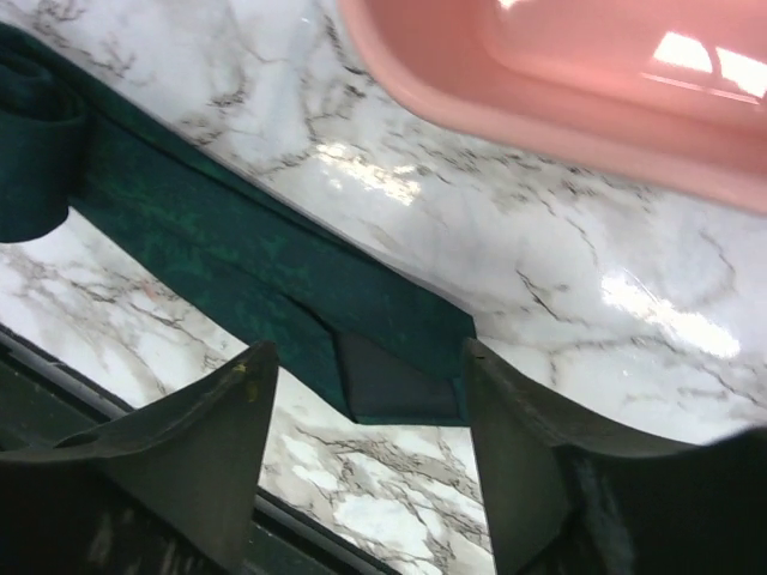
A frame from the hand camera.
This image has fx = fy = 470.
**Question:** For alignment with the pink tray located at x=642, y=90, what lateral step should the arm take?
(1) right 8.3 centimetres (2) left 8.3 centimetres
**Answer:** 1

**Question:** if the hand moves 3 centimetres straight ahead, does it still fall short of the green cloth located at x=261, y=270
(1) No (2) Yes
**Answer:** 2

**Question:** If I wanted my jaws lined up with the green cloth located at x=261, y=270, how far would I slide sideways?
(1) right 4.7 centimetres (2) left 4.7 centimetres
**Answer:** 2

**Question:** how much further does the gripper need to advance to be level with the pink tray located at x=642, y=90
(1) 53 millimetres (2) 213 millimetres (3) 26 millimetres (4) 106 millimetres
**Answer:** 1

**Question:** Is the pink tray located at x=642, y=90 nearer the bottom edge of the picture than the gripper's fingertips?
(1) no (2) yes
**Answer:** 1

